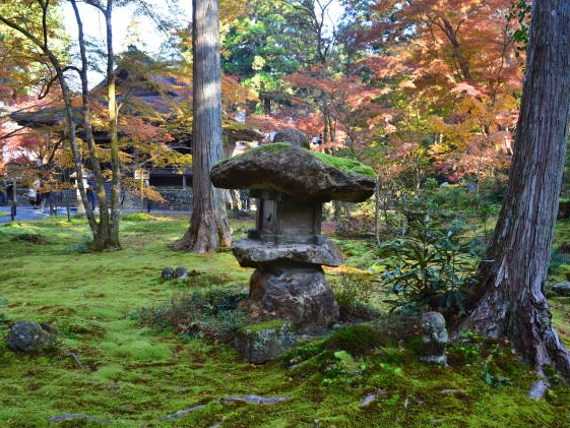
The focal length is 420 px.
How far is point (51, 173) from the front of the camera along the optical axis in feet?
49.5

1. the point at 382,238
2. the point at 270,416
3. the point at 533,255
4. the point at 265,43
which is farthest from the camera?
the point at 265,43

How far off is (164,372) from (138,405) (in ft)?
1.97

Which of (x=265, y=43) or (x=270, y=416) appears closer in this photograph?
(x=270, y=416)

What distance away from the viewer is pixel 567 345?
4103 mm

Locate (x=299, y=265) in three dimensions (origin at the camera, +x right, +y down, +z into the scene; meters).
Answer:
(0.16, 0.58, 4.73)

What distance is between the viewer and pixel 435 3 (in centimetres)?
1210

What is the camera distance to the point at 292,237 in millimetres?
4762

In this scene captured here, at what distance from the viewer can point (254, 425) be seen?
261cm

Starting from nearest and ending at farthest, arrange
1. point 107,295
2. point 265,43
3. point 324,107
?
point 107,295 → point 324,107 → point 265,43

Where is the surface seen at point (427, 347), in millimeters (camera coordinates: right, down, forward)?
(1068, 1000, 3215)

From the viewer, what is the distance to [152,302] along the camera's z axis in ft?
17.3

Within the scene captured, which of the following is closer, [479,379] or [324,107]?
[479,379]

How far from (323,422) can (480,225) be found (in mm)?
10231

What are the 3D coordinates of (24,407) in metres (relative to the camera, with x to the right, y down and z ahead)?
(-1.67, 1.24, 2.67)

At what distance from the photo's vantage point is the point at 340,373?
3118 millimetres

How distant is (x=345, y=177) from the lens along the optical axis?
4.21 meters

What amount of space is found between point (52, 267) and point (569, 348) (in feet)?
25.5

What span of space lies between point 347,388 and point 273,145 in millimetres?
2387

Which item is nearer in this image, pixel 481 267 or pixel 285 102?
pixel 481 267

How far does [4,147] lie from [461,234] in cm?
2524

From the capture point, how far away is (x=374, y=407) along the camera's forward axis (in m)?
2.78

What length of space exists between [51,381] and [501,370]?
10.9 feet
